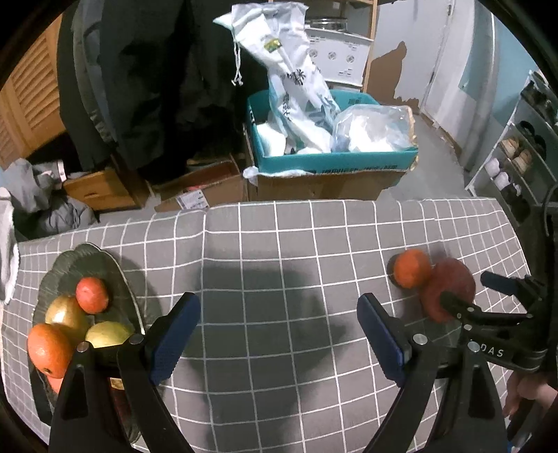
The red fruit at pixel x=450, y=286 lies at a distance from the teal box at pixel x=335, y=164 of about 11.1 inches.
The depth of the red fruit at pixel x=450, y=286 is 6.4 inches.
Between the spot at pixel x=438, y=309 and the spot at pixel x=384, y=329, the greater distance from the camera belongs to the spot at pixel x=438, y=309.
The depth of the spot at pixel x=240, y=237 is 9.0 inches.
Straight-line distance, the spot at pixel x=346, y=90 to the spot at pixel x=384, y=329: 26.3 inches.
